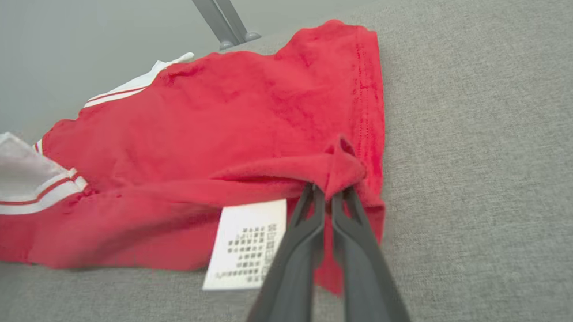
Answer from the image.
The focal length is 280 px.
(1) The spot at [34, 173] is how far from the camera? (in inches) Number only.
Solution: 9.5
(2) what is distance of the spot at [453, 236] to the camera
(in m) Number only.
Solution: 0.143
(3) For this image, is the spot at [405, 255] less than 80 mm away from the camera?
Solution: no
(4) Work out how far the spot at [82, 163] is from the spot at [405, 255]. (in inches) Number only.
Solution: 12.2
